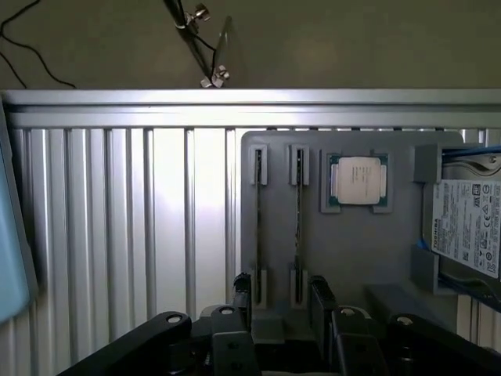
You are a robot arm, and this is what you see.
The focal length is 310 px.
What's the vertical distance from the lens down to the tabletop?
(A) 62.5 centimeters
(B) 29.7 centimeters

(B)

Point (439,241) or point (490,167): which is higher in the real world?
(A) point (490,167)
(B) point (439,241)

(A)

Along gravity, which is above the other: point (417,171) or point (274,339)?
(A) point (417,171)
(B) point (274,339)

(B)

